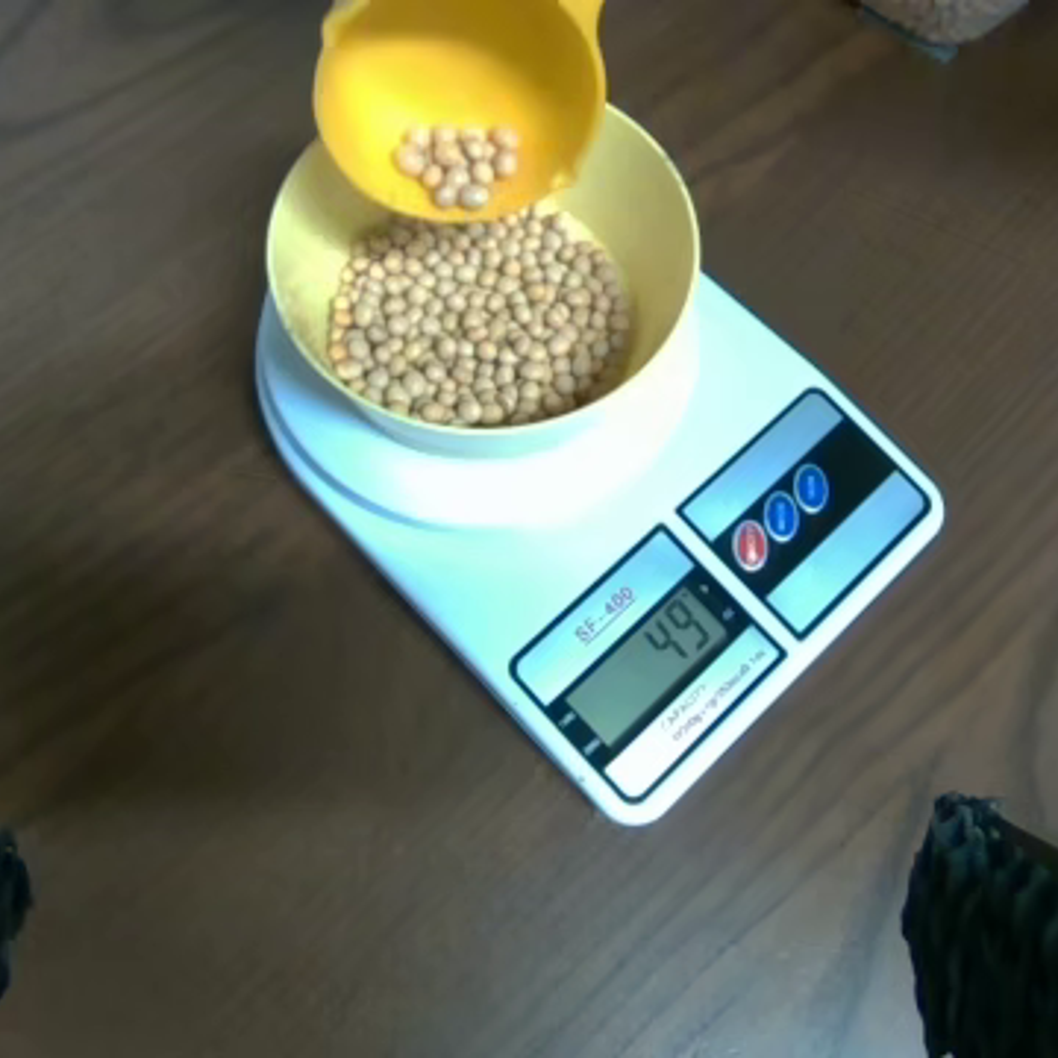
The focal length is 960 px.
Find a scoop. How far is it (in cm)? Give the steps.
Position in the image: (486, 63)
Edges: (315, 111), (601, 111)
Apparent size = 601 - 315 = 286 px
Real size ≈ 6.4 cm
Distance = focal length * real size / apparent size = 960 * 6.4 / 286 = 21.5 cm
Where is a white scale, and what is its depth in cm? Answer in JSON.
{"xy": [636, 568], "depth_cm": 29.2}
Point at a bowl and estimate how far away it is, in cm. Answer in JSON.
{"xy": [630, 204], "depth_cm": 29.0}
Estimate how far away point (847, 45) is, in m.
0.40
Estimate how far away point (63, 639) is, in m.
0.31
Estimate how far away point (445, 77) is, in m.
0.22
